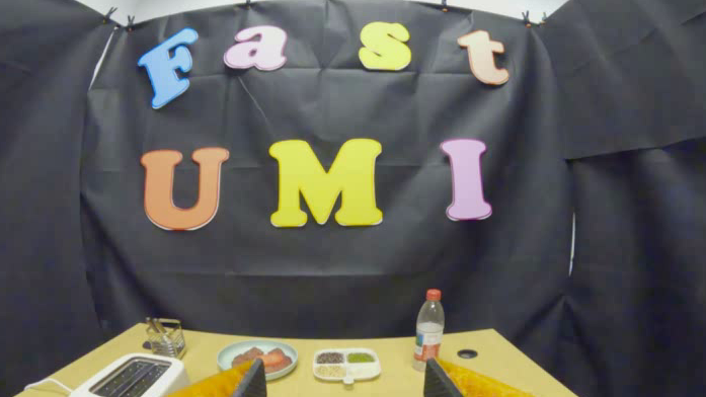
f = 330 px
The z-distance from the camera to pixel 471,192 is 1.044 metres.
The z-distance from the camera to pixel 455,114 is 1.067 metres.
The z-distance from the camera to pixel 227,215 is 1.002 metres.
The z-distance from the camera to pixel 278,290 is 0.985 metres.
